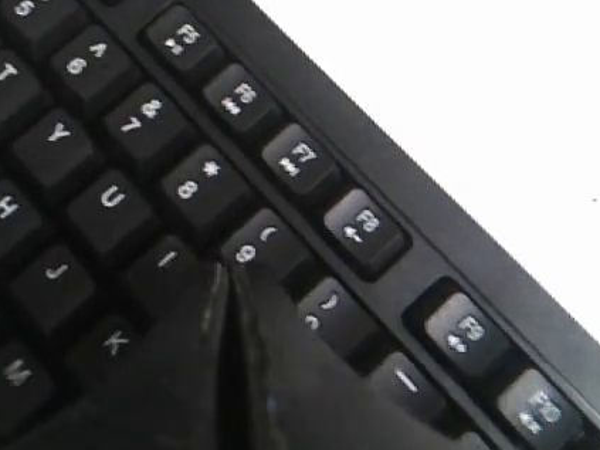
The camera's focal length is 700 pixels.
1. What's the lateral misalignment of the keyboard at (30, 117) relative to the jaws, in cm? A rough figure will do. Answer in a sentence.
The left/right displacement of the keyboard at (30, 117) relative to the tool tip is 4 cm left.
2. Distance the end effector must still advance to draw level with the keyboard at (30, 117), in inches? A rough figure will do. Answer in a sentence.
The forward distance from the fingertips along the approach axis to the keyboard at (30, 117) is 2 in.
